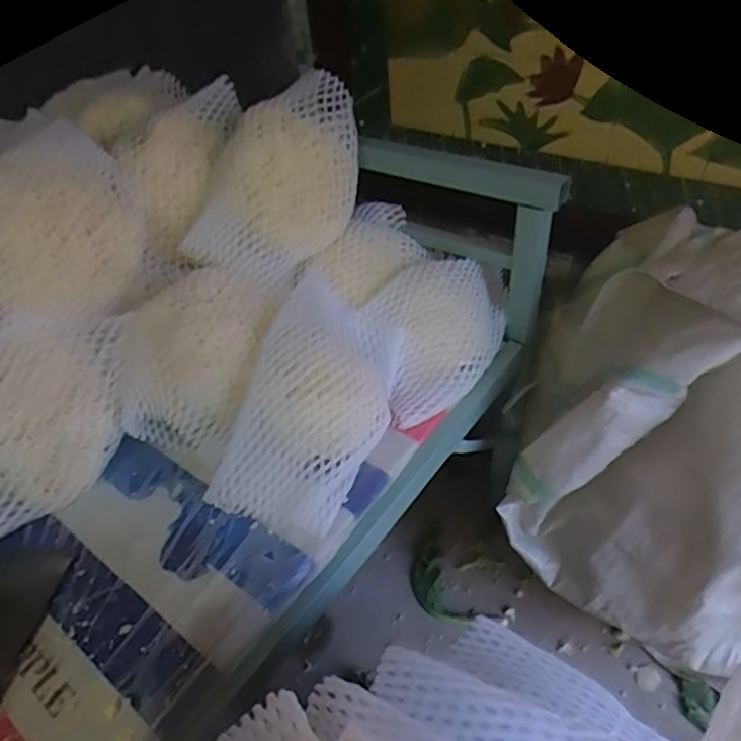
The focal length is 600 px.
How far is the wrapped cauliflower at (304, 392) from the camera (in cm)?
62.4
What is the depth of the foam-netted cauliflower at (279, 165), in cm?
70.5
